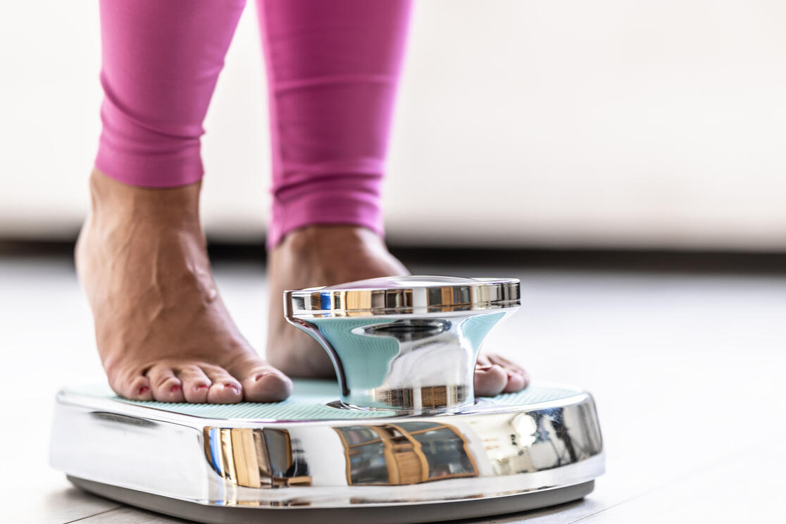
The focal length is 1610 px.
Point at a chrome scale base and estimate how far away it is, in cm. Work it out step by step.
Location: (347, 426)
Opposite edges: (51, 460), (593, 401)
Size in the image = sqrt((593 - 51)**2 + (460 - 401)**2) = 545 px
True size ~ 34.0 cm
Distance = focal length * true size / size in the image = 1610 * 34.0 / 545 = 100.4 cm
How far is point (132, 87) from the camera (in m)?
1.151
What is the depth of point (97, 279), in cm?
118.6
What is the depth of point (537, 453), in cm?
101.9
